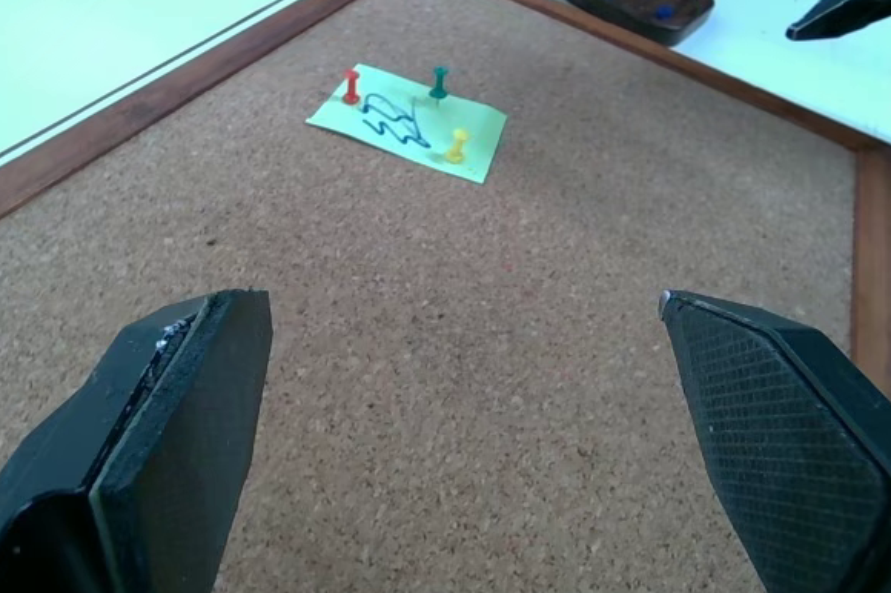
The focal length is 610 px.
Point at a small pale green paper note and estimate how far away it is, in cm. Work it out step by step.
Pixel: (395, 117)
Edges: (334, 94), (496, 149)
Size in the image = √((496 - 334)² + (149 - 94)²) = 171 px
Actual size ≈ 7.5 cm
Depth = focal length × actual size / size in the image = 610 × 7.5 / 171 = 26.8 cm
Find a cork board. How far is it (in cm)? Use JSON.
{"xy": [478, 458], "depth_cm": 16.7}
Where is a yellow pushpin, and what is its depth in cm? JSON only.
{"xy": [460, 135], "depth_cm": 24.8}
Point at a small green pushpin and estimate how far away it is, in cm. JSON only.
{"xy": [437, 92], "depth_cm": 27.5}
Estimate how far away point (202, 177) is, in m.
0.220
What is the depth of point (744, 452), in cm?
8.0
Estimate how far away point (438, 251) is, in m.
0.216
